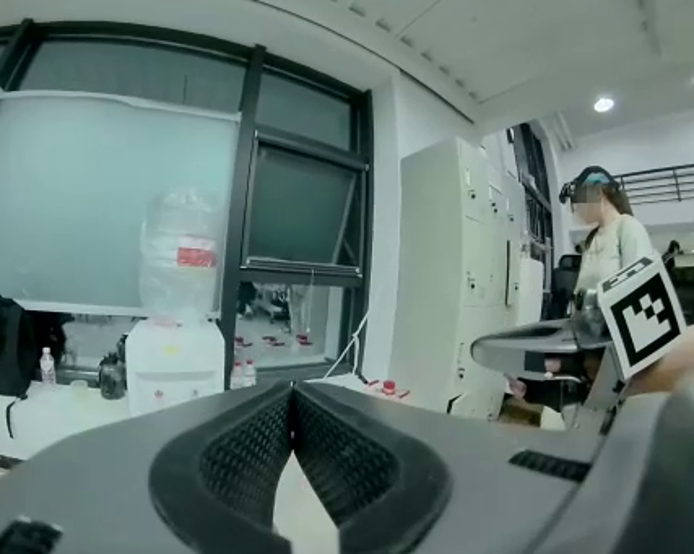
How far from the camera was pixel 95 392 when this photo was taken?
738mm

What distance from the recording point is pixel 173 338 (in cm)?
59.1

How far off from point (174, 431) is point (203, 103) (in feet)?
5.647

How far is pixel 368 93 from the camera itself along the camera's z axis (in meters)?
1.730

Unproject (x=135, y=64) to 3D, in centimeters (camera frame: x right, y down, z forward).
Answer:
(-121.1, -131.9, 81.6)

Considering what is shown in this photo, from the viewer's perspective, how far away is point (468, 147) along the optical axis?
125.8 centimetres

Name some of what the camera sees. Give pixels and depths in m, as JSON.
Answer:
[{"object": "dispenser", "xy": [174, 364], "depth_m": 0.587}]

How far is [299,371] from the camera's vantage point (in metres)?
1.544

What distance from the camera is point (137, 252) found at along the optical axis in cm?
95.5

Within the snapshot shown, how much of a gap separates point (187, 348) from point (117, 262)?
0.793 m

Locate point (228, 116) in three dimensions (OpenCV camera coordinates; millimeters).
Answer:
(-677, -982, 1181)

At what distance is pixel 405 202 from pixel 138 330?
148.7 centimetres

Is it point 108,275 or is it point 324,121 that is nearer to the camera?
point 108,275

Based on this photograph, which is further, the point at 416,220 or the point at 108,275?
the point at 416,220

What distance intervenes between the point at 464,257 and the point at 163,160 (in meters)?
1.639

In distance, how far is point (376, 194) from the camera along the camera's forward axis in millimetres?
1691

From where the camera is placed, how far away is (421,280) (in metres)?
1.378
